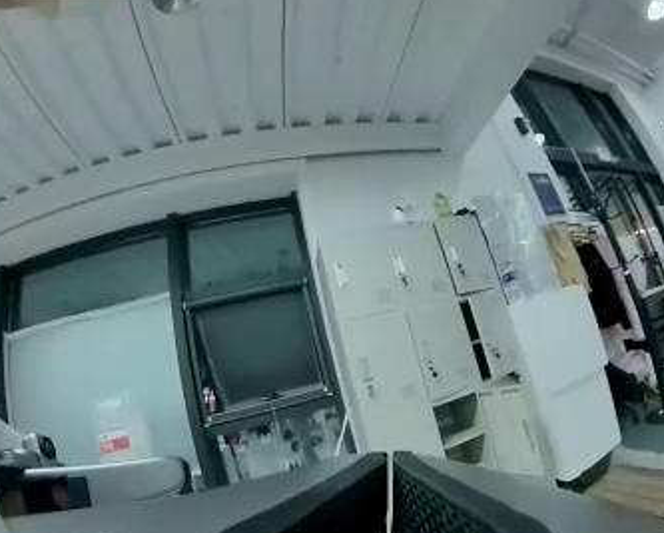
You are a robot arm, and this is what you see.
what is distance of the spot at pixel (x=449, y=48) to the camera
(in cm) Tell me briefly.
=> The spot at pixel (x=449, y=48) sits 169.0 cm from the camera.
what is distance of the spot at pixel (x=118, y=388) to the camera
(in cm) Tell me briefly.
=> The spot at pixel (x=118, y=388) sits 178.5 cm from the camera.
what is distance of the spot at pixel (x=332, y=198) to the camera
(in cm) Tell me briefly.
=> The spot at pixel (x=332, y=198) sits 208.6 cm from the camera.
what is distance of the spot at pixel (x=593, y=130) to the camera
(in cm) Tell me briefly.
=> The spot at pixel (x=593, y=130) sits 354.9 cm from the camera.
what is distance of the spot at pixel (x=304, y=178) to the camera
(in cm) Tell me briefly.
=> The spot at pixel (x=304, y=178) sits 212.1 cm from the camera.
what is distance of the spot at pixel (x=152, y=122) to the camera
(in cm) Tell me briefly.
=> The spot at pixel (x=152, y=122) sits 181.5 cm from the camera.
